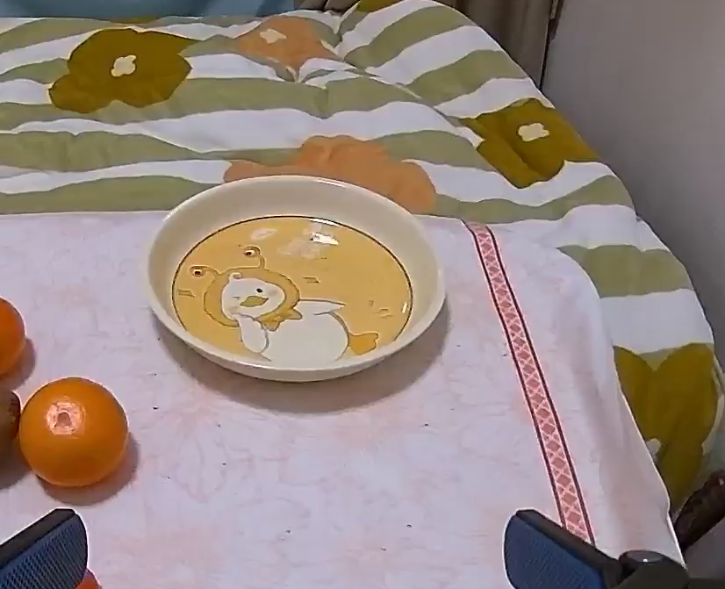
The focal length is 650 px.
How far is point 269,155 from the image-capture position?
0.92 m

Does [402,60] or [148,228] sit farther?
[402,60]

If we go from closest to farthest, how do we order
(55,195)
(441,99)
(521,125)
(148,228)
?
1. (148,228)
2. (55,195)
3. (521,125)
4. (441,99)

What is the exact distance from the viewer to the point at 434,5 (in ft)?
3.98

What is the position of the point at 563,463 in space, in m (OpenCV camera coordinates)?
(0.122, 0.097, 0.368)

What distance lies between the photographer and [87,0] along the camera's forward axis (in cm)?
142.9

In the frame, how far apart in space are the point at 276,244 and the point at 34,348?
0.19 metres

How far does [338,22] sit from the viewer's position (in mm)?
1365

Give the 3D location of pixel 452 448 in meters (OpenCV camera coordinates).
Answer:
(0.053, 0.087, 0.367)

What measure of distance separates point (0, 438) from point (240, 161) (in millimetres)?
655

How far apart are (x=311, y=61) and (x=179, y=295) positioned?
88.6cm

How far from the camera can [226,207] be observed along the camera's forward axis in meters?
0.48

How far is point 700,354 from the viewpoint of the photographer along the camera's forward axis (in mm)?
699

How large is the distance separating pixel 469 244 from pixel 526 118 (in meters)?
0.63

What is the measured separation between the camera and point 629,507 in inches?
12.65

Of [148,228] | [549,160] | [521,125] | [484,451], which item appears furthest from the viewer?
[521,125]

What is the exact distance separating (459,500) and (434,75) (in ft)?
3.19

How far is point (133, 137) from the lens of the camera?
91.4cm

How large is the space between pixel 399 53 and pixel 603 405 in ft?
3.21

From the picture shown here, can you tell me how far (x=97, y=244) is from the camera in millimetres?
467

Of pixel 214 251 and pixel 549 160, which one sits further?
pixel 549 160

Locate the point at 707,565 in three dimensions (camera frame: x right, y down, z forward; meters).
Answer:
(0.600, 0.436, 0.929)

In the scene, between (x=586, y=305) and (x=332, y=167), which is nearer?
(x=586, y=305)
